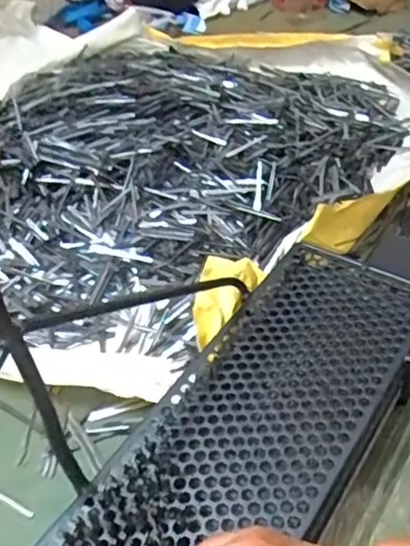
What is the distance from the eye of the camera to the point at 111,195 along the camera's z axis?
760 millimetres

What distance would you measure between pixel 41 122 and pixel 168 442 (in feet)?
1.710

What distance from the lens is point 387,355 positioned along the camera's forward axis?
475 mm

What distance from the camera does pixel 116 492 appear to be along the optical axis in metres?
0.411

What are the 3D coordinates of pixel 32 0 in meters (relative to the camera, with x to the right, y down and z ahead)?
(-0.367, -0.582, 1.266)

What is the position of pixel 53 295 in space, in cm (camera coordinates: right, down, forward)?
(-15.9, 2.3, 64.1)

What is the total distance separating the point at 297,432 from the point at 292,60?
0.766 metres

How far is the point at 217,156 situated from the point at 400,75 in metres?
0.379

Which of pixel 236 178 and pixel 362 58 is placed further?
pixel 362 58

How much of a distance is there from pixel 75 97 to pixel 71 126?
0.040 m

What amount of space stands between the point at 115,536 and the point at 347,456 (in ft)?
0.532

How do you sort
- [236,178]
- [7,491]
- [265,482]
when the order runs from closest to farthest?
1. [265,482]
2. [7,491]
3. [236,178]

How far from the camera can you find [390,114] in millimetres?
880

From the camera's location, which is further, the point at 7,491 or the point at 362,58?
the point at 362,58

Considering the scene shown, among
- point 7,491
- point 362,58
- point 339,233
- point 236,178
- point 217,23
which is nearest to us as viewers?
point 7,491

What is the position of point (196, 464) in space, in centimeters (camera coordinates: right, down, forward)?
(-0.6, 13.2, 42.2)

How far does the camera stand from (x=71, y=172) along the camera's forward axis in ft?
2.526

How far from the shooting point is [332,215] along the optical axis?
625 millimetres

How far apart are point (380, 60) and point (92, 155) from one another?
0.520 metres

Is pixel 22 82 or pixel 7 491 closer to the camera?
pixel 7 491

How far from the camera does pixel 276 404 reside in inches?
17.85

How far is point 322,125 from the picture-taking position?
31.94 inches

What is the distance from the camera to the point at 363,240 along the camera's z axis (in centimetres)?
68.0
